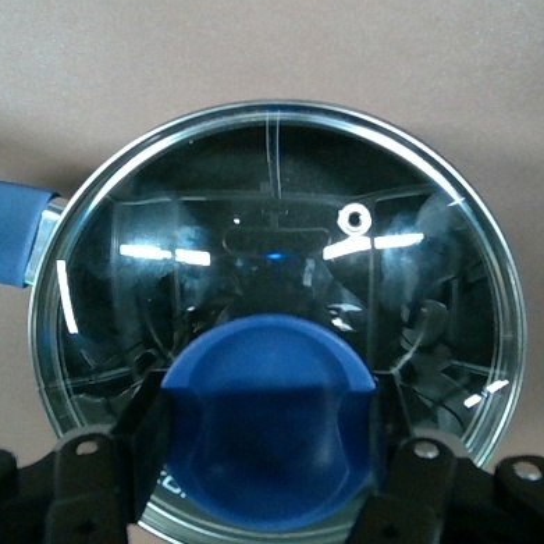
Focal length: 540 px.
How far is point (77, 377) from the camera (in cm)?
18.8
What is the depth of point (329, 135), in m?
0.17
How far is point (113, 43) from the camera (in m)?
0.25
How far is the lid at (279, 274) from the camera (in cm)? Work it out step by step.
Real size ≈ 15.9 cm
Endpoints: (45, 258), (519, 291)
Size in pixels = √((519 − 45)² + (291 − 258)²) = 475 px
Distance from the camera = focal length × real size / size in pixels = 540 × 15.9 / 475 = 18.1 cm
